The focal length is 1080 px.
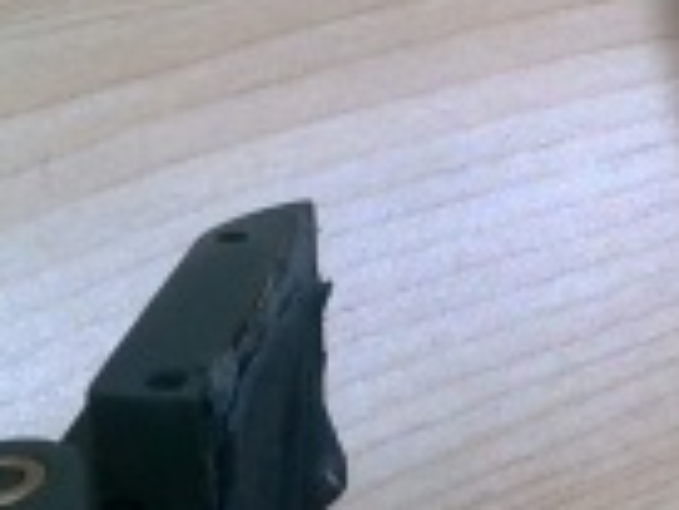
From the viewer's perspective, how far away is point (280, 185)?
166mm

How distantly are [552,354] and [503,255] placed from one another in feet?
0.057

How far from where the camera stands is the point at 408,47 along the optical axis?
0.587 ft

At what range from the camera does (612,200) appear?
0.578ft

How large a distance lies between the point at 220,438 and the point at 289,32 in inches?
4.37

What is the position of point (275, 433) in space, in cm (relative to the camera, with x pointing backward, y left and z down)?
(-8.8, 0.5, 1.4)

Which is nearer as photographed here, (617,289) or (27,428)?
(27,428)

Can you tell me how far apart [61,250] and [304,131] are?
4.0cm

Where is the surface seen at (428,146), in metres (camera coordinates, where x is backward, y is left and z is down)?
(-0.173, -0.015, -0.017)

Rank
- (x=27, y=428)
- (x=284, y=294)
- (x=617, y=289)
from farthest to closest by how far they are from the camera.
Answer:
(x=617, y=289)
(x=27, y=428)
(x=284, y=294)

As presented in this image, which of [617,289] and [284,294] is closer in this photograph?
[284,294]

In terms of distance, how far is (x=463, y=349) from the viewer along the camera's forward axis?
0.162 m

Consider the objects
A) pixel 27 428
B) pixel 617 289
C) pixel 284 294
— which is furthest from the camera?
pixel 617 289

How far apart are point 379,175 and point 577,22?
0.161 ft

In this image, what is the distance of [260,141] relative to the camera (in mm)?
168

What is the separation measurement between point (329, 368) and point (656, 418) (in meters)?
0.052

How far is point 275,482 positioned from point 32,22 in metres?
0.104

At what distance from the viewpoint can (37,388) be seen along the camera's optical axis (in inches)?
5.90

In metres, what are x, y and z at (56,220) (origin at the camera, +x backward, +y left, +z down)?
(-0.158, 0.039, -0.005)

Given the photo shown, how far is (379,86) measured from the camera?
0.175m

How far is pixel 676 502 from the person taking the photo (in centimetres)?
16.0

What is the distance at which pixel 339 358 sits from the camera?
15.8cm
